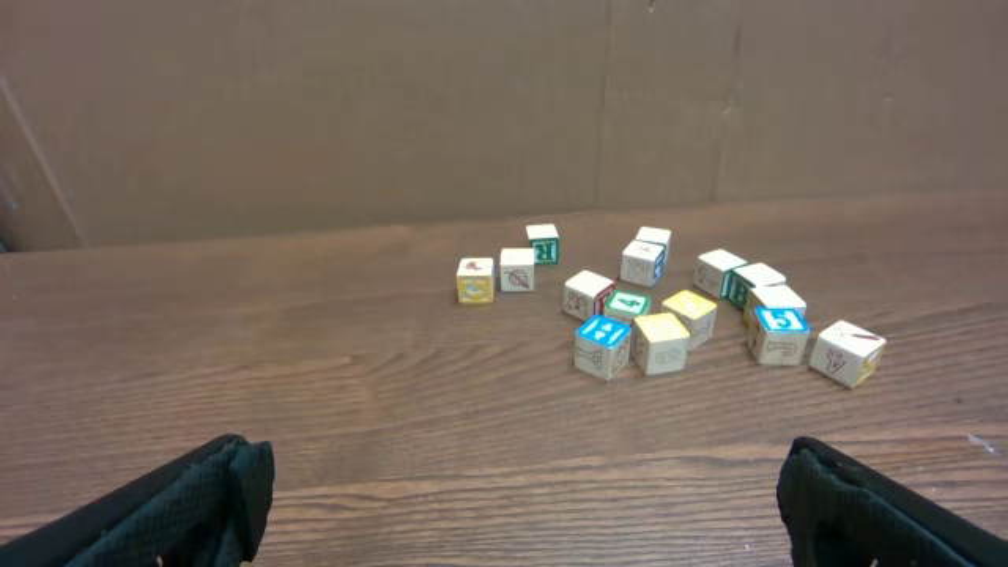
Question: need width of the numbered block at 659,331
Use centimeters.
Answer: 3.6 cm

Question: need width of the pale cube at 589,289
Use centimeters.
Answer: 3.4 cm

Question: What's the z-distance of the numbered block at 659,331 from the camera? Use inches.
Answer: 14.1 in

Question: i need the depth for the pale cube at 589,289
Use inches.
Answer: 16.3 in

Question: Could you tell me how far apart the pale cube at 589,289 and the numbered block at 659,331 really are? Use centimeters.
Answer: 7.4 cm

